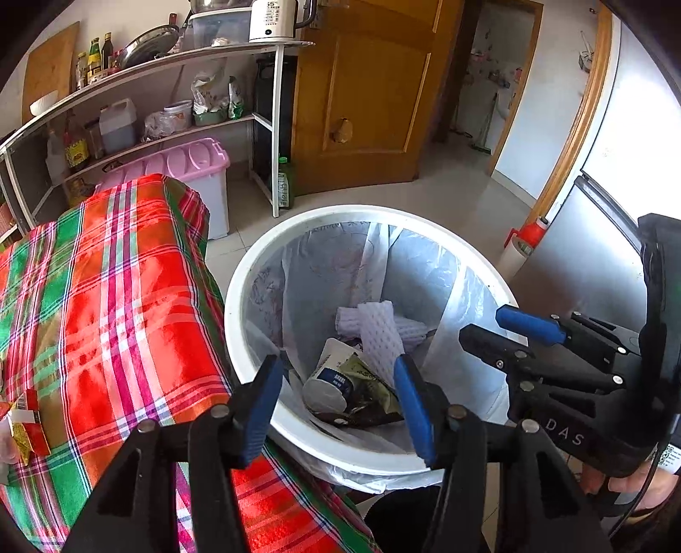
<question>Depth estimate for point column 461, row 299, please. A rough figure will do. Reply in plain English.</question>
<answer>I'd estimate 25 centimetres.</answer>
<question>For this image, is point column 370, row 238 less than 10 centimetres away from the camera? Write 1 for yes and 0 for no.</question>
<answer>0</answer>
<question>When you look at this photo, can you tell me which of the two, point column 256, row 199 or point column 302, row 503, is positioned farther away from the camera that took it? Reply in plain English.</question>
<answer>Looks like point column 256, row 199.</answer>
